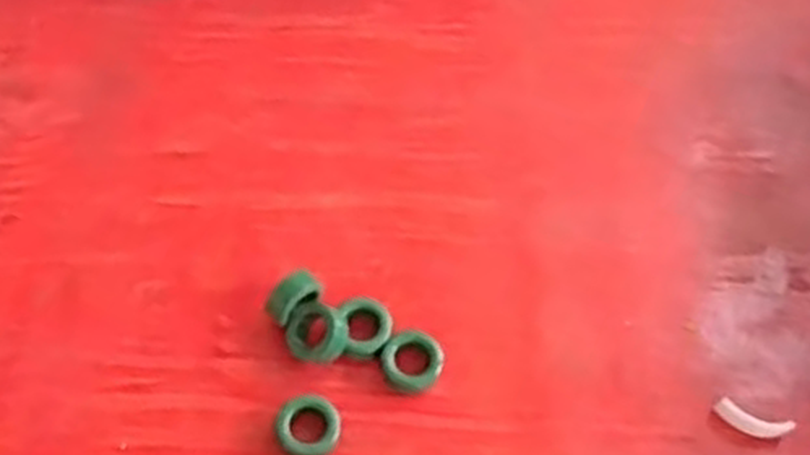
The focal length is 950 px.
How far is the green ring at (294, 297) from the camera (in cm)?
49.6
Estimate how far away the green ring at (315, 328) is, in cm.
48.7
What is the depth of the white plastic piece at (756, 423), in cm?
46.7
